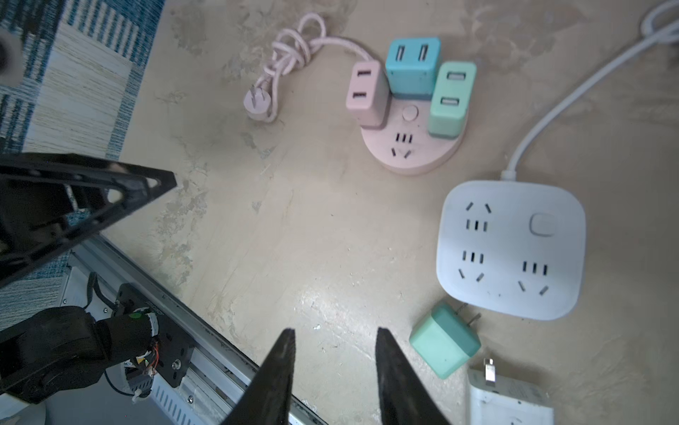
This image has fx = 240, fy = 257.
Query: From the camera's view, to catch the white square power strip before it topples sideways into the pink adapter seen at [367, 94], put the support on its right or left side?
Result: left
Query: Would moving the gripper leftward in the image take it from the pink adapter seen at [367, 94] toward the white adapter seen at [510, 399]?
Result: no
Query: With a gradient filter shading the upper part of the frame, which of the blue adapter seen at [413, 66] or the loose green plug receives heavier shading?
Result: the blue adapter
